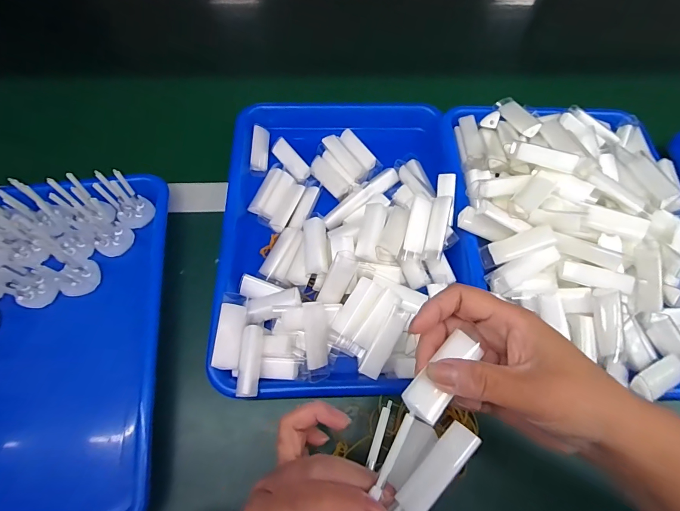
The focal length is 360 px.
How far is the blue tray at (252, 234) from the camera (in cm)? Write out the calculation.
Opposite edges: (344, 104), (344, 395)
Physical size: about 30.5 cm
Apparent size = 395 - 104 = 291 px
Depth = focal length * physical size / apparent size = 360 * 30.5 / 291 = 37.7 cm
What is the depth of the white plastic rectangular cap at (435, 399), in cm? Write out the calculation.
Opposite edges: (469, 336), (413, 416)
Physical size: about 5.7 cm
Apparent size = sqrt((469 - 413)^2 + (416 - 336)^2) = 98 px
Depth = focal length * physical size / apparent size = 360 * 5.7 / 98 = 20.9 cm
